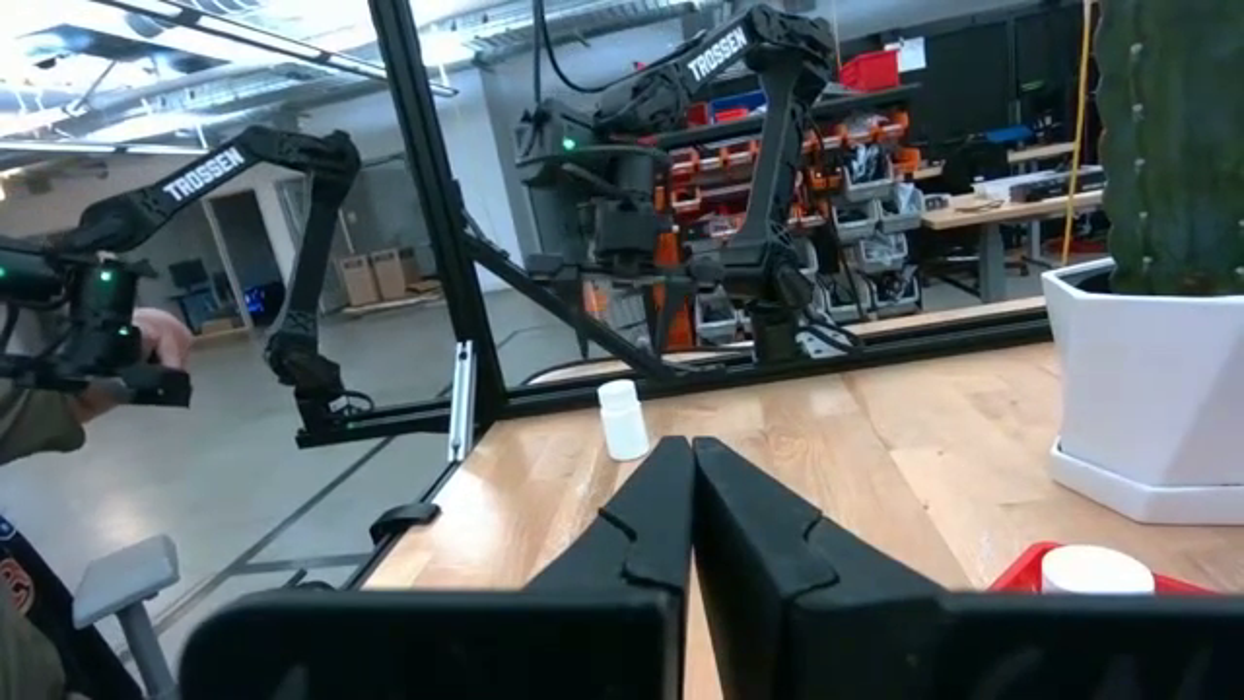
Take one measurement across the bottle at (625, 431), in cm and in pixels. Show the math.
Real size ≈ 7.8 cm
Endpoints: (615, 382), (631, 460)
Apparent size = √((631 − 615)² + (460 − 382)²) = 80 px
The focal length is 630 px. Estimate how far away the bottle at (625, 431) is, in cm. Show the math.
Depth = focal length × real size ÷ apparent size = 630 × 7.8 ÷ 80 = 61.4 cm
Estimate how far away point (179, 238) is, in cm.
455.1
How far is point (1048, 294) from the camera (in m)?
0.419
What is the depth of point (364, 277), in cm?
477.9
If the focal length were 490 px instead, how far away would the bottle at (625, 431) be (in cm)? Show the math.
Depth = focal length × real size ÷ apparent size = 490 × 7.8 ÷ 80 = 47.8 cm
